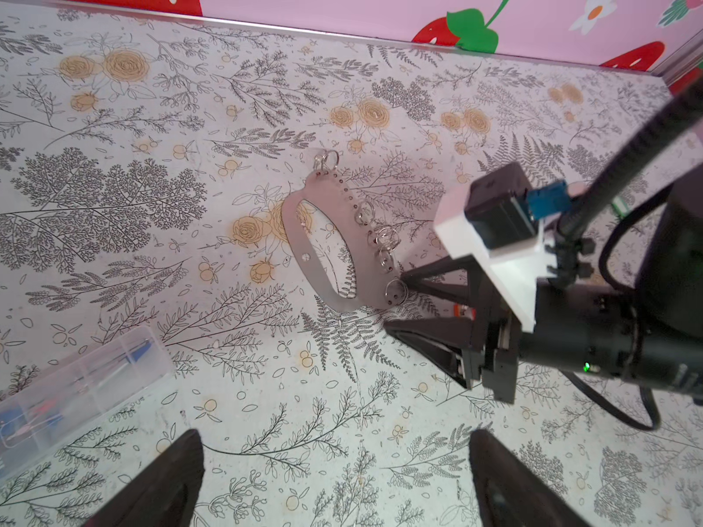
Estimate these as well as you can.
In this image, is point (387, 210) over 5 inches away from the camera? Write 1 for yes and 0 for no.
1

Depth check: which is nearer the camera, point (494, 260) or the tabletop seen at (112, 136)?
point (494, 260)

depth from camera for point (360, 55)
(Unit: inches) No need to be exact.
15 inches

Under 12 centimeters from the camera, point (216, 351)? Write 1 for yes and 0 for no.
0

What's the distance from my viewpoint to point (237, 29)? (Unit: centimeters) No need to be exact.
35 centimeters

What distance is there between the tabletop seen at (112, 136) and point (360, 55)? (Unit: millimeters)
298 millimeters

